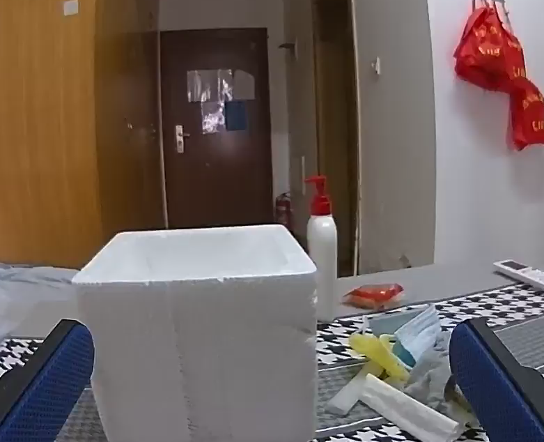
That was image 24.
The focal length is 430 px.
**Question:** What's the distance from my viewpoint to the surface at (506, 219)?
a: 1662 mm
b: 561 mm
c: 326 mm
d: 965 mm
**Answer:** a

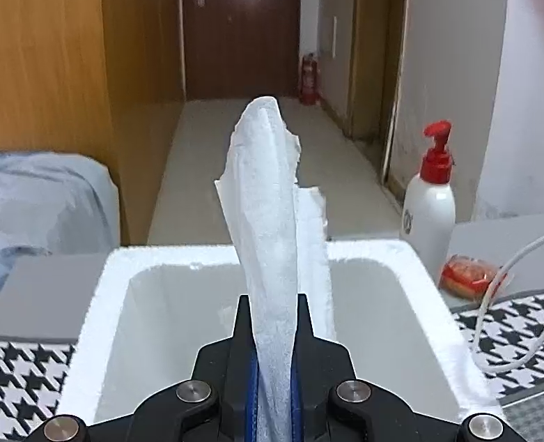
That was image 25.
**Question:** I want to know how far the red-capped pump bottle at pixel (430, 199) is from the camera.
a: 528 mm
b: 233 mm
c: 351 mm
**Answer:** c

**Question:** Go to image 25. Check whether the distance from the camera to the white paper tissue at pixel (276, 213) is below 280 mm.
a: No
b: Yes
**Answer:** b

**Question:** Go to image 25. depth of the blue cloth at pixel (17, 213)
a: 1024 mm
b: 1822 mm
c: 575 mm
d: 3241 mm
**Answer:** a

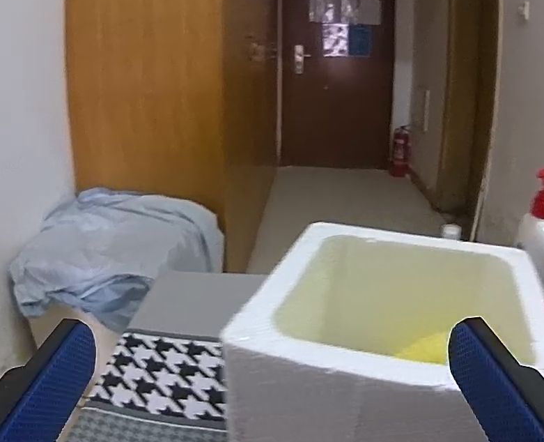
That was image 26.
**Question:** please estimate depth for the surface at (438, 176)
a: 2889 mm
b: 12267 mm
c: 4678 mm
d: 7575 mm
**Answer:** a

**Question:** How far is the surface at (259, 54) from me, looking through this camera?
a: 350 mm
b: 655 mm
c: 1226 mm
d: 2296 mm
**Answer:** d

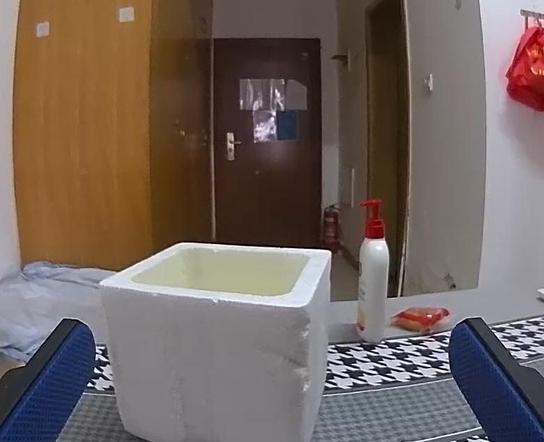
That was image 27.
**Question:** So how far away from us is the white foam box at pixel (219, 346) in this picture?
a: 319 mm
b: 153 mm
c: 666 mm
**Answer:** a

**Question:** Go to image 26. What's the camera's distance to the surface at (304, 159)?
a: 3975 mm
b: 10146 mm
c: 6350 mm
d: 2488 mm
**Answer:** a

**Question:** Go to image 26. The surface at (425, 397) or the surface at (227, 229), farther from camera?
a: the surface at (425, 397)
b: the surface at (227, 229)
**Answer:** b

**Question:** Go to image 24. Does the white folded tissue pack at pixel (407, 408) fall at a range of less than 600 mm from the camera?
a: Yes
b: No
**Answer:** a

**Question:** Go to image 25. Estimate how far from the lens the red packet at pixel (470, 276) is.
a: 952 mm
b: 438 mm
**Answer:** b

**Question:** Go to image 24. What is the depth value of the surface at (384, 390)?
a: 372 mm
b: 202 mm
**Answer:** a

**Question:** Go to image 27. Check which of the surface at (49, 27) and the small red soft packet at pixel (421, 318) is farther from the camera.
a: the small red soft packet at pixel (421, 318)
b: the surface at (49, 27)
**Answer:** b

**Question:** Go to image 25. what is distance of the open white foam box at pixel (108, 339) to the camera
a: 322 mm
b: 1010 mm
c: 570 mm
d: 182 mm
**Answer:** d

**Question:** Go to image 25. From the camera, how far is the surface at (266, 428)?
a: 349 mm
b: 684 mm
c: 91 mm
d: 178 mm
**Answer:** c

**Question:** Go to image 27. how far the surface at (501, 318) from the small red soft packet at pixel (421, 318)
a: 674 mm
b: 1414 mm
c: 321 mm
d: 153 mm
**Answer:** d

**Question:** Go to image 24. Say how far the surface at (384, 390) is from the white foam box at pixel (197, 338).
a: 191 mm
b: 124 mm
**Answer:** a

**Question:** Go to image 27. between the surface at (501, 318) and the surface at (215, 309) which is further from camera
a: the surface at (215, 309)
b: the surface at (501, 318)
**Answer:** b

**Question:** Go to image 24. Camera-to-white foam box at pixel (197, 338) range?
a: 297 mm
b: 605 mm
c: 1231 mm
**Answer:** a

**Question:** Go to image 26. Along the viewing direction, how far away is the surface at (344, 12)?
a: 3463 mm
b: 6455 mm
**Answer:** a

